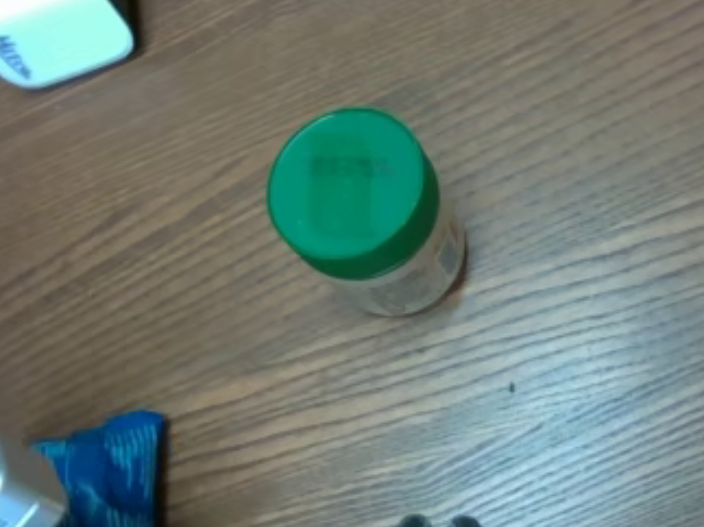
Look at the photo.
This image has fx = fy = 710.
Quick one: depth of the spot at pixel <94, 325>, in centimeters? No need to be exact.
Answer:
It's roughly 40 centimeters from the lens.
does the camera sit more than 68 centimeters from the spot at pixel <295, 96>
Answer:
No
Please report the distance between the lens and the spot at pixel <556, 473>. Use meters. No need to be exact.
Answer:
That's 0.29 meters.
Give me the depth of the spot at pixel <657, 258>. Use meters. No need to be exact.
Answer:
Its depth is about 0.31 meters.
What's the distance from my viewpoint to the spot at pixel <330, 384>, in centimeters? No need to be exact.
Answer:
Roughly 34 centimeters from the viewpoint.
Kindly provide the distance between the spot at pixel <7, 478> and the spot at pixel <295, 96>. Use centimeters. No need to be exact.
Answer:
It comes to 26 centimeters.
